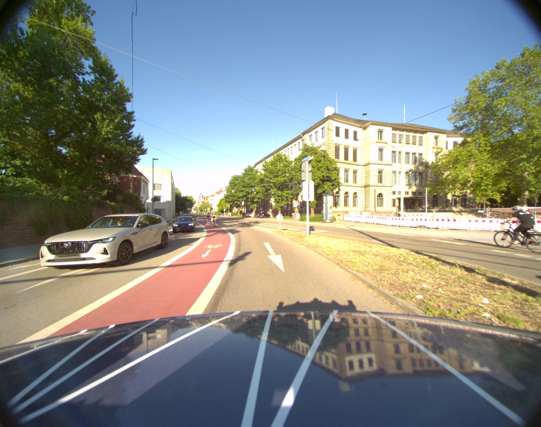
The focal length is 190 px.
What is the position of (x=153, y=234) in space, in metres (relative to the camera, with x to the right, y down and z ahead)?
(-5.01, 0.80, 8.09)

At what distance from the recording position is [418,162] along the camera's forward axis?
41.3m

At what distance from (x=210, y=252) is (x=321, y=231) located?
10.7 m

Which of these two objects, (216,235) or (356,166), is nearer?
(216,235)

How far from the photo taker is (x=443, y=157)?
87.6 ft

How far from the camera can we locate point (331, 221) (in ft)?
93.5

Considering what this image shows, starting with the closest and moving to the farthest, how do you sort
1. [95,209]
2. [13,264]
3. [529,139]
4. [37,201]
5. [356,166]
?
1. [13,264]
2. [37,201]
3. [95,209]
4. [529,139]
5. [356,166]

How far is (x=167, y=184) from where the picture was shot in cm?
5293

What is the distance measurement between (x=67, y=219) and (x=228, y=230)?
34.8 feet

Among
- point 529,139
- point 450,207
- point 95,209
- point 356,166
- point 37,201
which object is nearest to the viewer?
point 37,201

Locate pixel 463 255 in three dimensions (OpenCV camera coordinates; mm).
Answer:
(7269, 1527, 7191)

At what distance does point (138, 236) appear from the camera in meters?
6.93

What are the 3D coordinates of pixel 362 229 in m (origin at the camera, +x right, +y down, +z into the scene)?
(8.93, 1.35, 18.64)

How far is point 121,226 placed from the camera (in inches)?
305

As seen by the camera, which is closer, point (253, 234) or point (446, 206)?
point (253, 234)

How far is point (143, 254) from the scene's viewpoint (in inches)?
325

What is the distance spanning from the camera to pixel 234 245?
9926mm

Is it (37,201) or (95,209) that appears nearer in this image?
(37,201)

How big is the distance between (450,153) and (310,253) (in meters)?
30.0

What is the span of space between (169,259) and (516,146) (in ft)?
122

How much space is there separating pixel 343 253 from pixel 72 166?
23769mm

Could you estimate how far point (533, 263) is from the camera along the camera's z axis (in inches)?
241

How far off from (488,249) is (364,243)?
5.02 m
